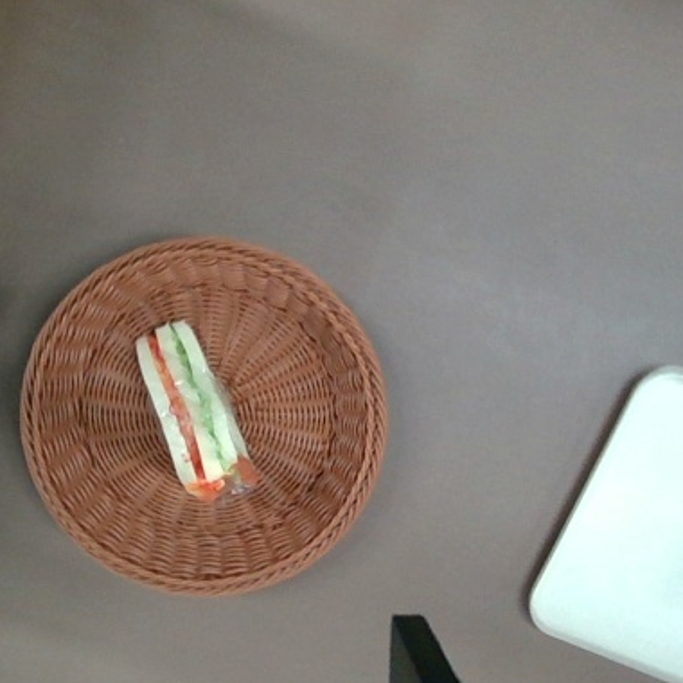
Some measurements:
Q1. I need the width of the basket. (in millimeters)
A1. Probably around 292 mm.

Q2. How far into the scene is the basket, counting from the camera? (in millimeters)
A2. It's 595 mm away.

